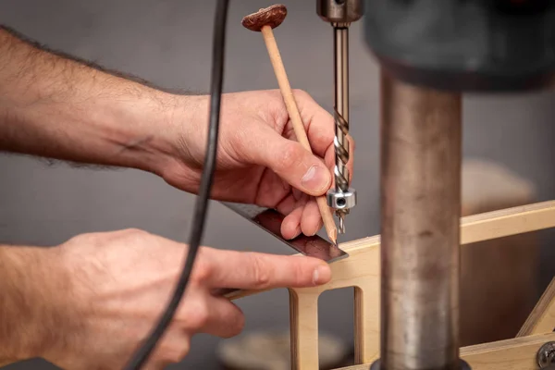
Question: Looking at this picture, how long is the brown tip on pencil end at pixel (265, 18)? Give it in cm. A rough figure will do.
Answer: 3

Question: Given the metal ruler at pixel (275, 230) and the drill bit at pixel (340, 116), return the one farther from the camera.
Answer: metal ruler

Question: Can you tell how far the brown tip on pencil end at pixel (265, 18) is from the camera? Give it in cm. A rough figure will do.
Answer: 79

